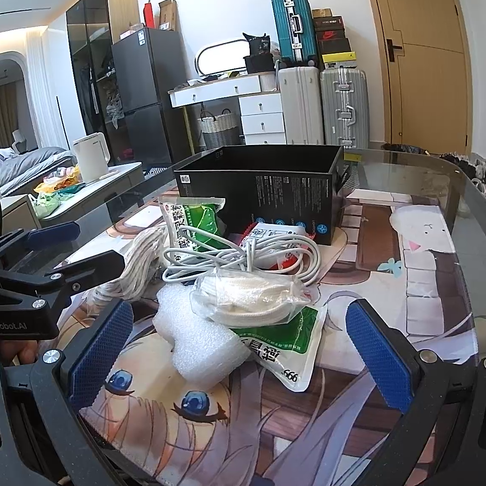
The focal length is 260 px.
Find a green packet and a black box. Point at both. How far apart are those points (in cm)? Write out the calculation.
Green packet: pixel (193, 212), depth ≈ 25.2 cm
Black box: pixel (268, 183), depth ≈ 24.4 cm
Difference across the image ≈ 7.8 cm
Depth difference = 25.2 - 24.4 = 0.8 cm
Distance = sqrt(difference across the image^2 + depth difference^2) = sqrt(7.8^2 + 0.8^2) = 7.8 cm
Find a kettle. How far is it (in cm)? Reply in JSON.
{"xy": [92, 153], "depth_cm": 105.3}
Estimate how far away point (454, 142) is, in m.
1.704
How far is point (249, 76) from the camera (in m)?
1.754
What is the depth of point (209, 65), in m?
2.140
